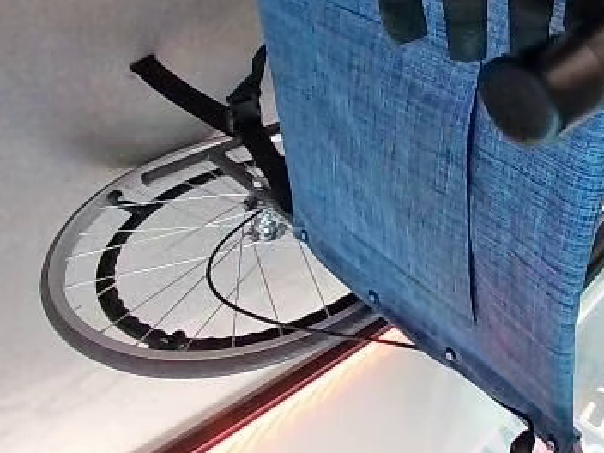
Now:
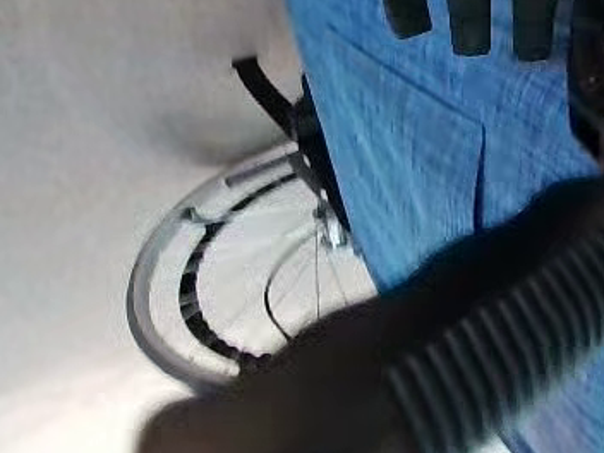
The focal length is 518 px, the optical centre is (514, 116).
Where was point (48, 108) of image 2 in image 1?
out of view
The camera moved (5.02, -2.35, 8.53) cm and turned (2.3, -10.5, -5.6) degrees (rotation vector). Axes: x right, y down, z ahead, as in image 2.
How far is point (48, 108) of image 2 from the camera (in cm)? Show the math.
Same point in image 1: out of view, so can't triangulate
Depth ≈ 61.6 cm
